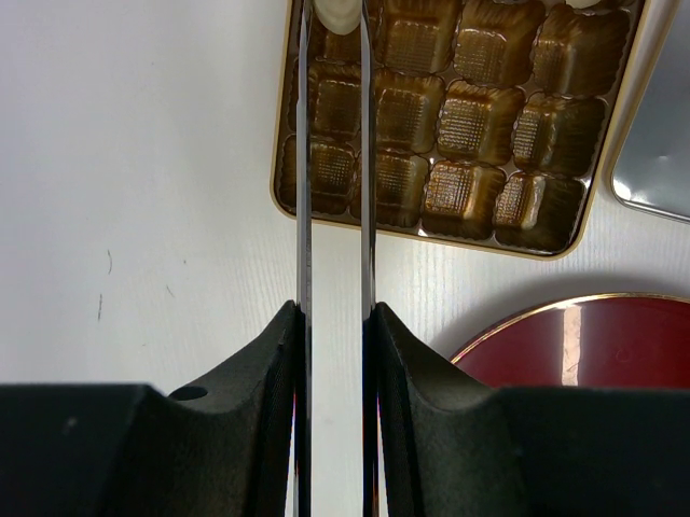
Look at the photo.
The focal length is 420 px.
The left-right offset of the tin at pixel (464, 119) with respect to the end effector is 80 millimetres to the right.
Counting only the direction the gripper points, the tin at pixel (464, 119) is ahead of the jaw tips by 160 millimetres.
